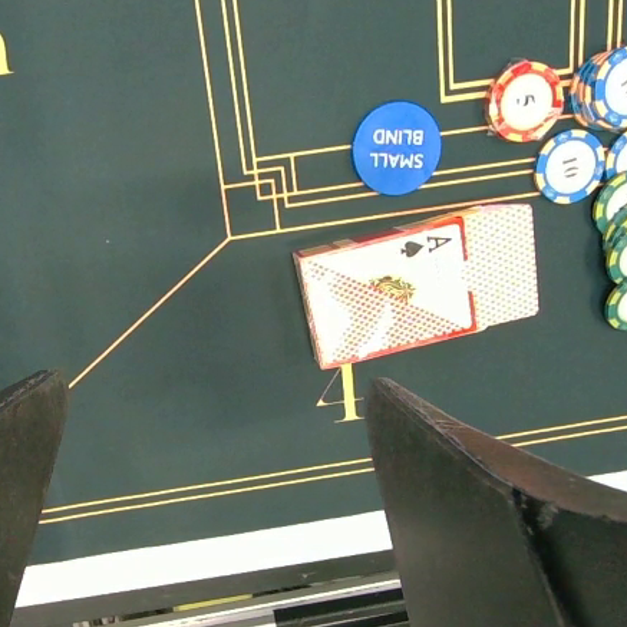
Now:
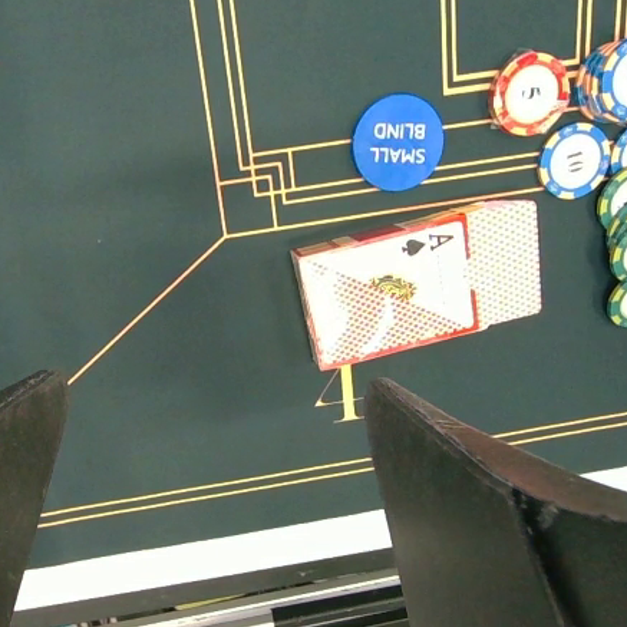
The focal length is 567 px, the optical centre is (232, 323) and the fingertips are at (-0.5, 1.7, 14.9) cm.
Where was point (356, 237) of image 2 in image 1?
[356, 239]
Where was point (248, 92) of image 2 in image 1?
[252, 99]
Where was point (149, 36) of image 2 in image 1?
[158, 46]
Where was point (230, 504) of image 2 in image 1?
[232, 502]
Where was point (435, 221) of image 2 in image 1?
[433, 224]
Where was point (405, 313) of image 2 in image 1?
[404, 314]
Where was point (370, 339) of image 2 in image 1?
[370, 339]
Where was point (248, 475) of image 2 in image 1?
[251, 474]
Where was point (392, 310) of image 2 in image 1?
[391, 310]
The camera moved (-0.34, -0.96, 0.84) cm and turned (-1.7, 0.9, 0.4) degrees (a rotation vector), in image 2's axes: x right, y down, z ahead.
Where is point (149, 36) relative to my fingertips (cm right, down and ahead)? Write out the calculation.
Match in image 1: (158, 46)
Lens distortion: small
With the camera's turn undone = (158, 46) rotated by (1.7, -0.9, -0.4) degrees = (146, 25)
Parallax in y = 25 - 36 = -11 px
Pixels from centre = 25 - 323 = -298 px
Depth = (focal length * move down - pixels from centre * move ahead) / parallax = (567 * (-0.96) - (-298) * 0.84) / (-11) = (-544.32 - (-250.32)) / (-11) = -294 / (-11) = 26.7 cm
Right of the camera: about -3.9 cm
Down from the camera: about -13.7 cm
Offset = (right, down, depth) - fingertips = (-3.9, -13.7, 26.7) - (-0.5, 1.7, 14.9) = (-3.4, -15.4, 11.8) cm
Would closing now pinch that exact spot? no
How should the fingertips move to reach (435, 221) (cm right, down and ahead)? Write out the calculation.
Match in image 1: (433, 224)
Lens distortion: small
With the camera's turn undone = (433, 224) rotated by (1.7, -0.9, -0.4) degrees = (423, 206)
Parallax in y = 206 - 221 = -15 px
Pixels from centre = 206 - 323 = -117 px
Depth = (focal length * move down - pixels from centre * move ahead) / parallax = (567 * (-0.96) - (-117) * 0.84) / (-15) = (-544.32 - (-98.28)) / (-15) = -446.04 / (-15) = 29.7 cm
Right of the camera = (x - centre x) * depth / focal length = (435 - 232) * 29.7 / 567 = 10.6 cm
Down from the camera = (y - centre y) * depth / focal length = (221 - 323) * 29.7 / 567 = -5.3 cm
Offset = (right, down, depth) - fingertips = (10.6, -5.3, 29.7) - (-0.5, 1.7, 14.9) = (11.1, -7.0, 14.8) cm
Would closing now pinch that exact spot? no
